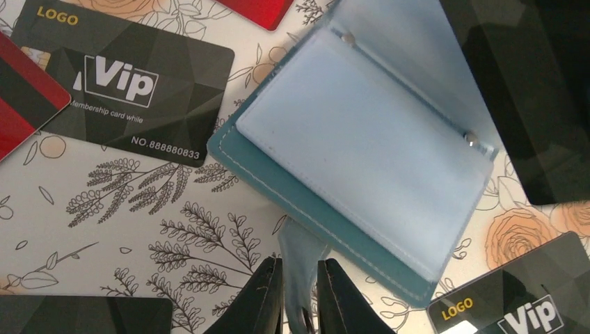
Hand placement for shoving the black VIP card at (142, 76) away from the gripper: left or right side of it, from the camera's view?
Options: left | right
right

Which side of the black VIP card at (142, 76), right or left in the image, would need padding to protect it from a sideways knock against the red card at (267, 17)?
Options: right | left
right

